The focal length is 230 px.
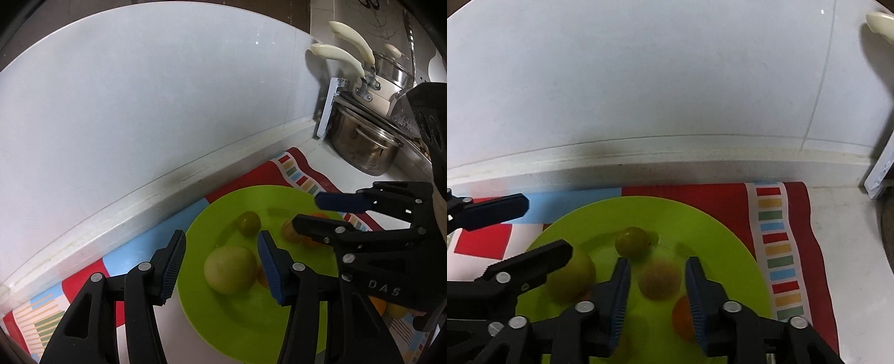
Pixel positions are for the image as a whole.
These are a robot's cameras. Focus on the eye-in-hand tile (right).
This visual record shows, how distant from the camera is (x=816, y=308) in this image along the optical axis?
0.149m

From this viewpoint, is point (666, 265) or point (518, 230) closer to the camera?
point (666, 265)

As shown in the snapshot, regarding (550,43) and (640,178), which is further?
(640,178)

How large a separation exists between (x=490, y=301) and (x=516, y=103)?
0.614ft

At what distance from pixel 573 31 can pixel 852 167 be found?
13.23 inches

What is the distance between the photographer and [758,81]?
0.583 ft

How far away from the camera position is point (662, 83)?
0.180 metres

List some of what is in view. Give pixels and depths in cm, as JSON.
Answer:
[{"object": "green plate", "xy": [728, 244], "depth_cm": 18.2}, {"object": "white wall", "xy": [654, 77], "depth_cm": 17.6}, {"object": "striped mat", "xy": [776, 244], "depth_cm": 19.5}, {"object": "dark olive-green fruit", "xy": [632, 240], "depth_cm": 17.7}, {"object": "small brownish fruit", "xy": [658, 281], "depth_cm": 15.5}, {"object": "orange fruit", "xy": [682, 316], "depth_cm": 13.1}]

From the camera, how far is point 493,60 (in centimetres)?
13.9

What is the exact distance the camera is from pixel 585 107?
0.627 ft

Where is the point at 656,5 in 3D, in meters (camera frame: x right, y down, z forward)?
(-0.008, -0.131, 0.132)

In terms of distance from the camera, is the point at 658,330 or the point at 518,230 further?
the point at 518,230

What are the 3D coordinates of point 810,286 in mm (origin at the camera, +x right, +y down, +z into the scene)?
(130, 92, 164)

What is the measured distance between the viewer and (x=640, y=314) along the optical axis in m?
0.154

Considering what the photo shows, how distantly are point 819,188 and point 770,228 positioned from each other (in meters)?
0.111

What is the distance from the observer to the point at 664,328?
0.480 feet

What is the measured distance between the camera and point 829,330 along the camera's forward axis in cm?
13.2

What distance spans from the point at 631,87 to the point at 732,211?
14.7cm
